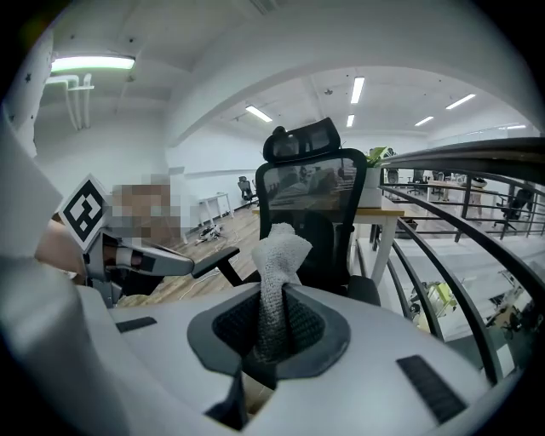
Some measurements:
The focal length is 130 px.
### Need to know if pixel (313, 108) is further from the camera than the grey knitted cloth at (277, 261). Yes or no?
yes

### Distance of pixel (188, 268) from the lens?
15.8 centimetres

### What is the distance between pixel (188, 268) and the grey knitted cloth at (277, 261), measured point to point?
14.1 centimetres

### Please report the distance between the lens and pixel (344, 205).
44.1 centimetres

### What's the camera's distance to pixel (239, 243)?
205.1 centimetres

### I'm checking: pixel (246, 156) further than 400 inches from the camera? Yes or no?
no

